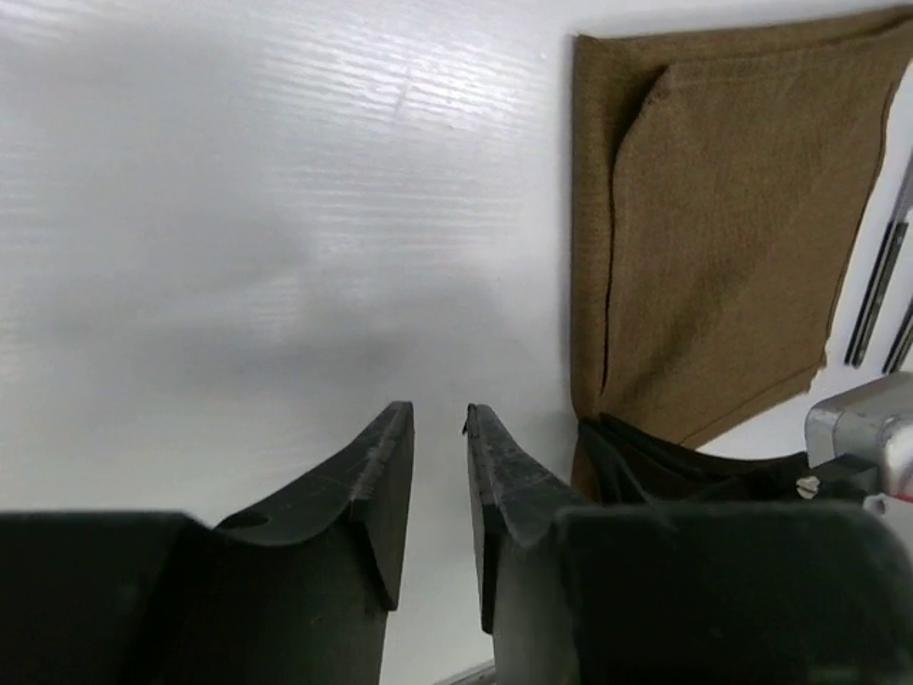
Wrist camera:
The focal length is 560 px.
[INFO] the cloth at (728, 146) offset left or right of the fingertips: right 5 inches
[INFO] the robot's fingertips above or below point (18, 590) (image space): above
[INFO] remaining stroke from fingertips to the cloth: 7 inches
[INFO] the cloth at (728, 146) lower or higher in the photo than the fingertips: higher
